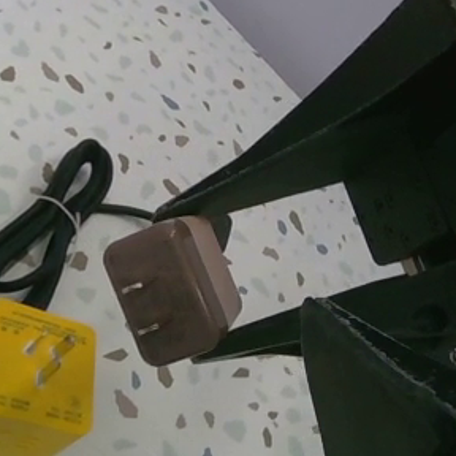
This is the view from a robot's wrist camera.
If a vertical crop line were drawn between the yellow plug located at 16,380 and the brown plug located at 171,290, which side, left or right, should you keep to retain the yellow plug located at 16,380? Left
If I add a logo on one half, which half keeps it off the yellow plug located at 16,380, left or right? Right
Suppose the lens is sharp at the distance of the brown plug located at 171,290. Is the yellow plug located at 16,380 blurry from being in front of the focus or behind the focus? Behind the focus
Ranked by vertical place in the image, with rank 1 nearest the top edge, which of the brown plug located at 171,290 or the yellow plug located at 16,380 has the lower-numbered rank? The brown plug
